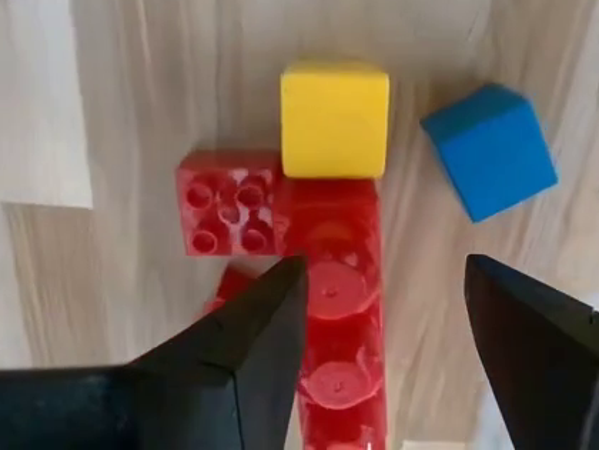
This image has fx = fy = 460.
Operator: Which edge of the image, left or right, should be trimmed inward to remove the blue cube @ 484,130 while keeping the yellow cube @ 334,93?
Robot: Right
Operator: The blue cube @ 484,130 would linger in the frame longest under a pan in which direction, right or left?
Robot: Right
